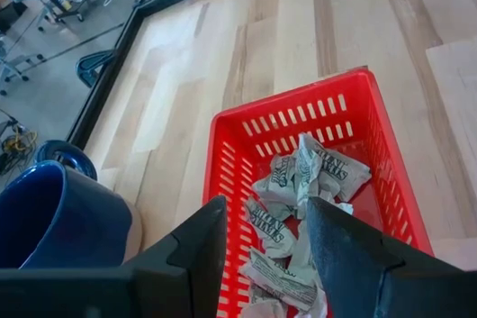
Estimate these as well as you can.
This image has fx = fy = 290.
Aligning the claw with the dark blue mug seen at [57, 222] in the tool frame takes 13.2 cm to the left and 5.0 cm down.
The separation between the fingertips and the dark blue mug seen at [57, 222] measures 15.6 cm.
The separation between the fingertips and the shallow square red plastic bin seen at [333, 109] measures 11.9 cm.
